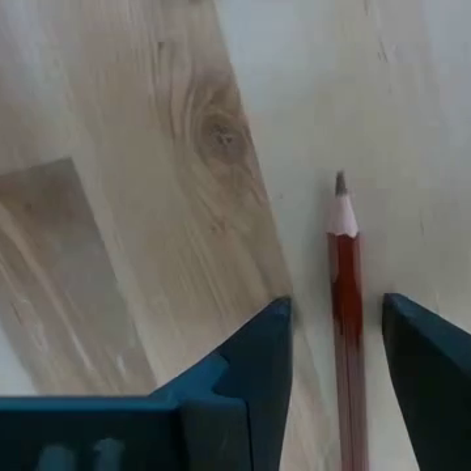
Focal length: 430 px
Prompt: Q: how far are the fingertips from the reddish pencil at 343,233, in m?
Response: Approximately 0.021m.

